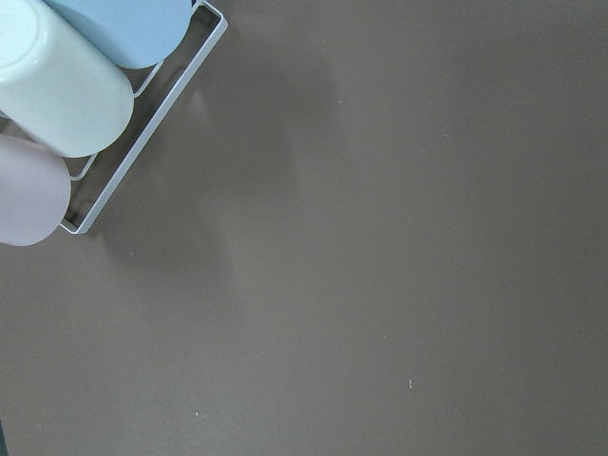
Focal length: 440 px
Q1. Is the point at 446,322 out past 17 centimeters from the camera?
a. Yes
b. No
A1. a.

